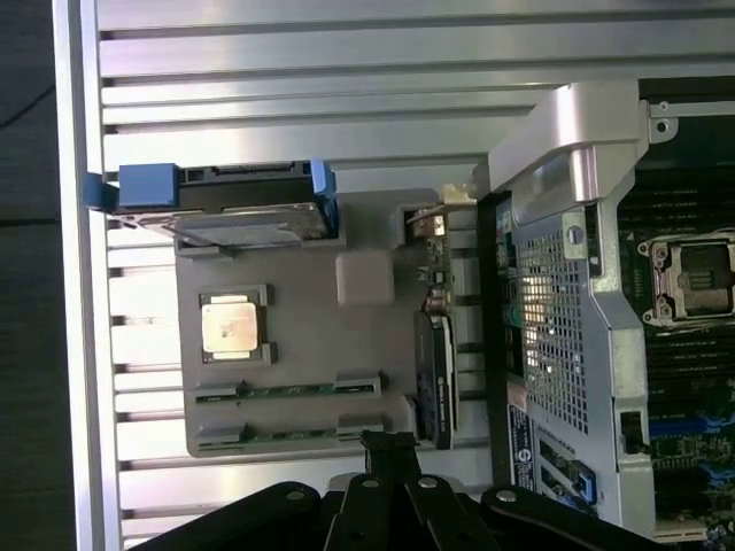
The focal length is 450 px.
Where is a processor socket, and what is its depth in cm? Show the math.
Location: (693, 266)
Endpoints: (686, 236), (692, 323)
Size in pixels = √((692 − 686)² + (323 − 236)²) = 87 px
Physical size ≈ 7.1 cm
Depth = focal length × physical size ÷ size in pixels = 450 × 7.1 ÷ 87 = 36.7 cm
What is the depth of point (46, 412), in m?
1.204
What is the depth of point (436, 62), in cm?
38.8
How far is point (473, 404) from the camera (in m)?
0.378
